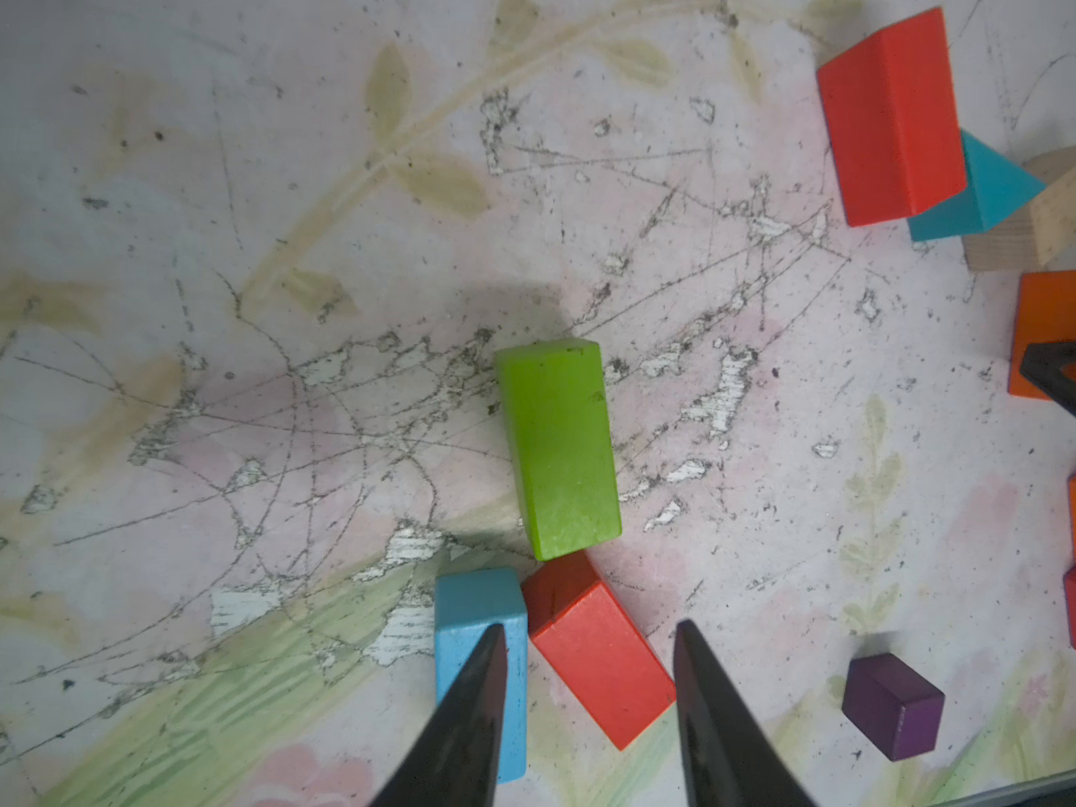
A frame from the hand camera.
- Can you estimate how wide the red brick at (605, 664) actually is?
(A) 29 millimetres (B) 61 millimetres
- A
- How far does the camera sit from the red brick at (605, 664)?
(A) 508 millimetres (B) 920 millimetres (C) 155 millimetres (D) 281 millimetres
- C
- Distance, the blue brick at (474, 606) to the red brick at (605, 664)?
(A) 99 millimetres (B) 49 millimetres
- B
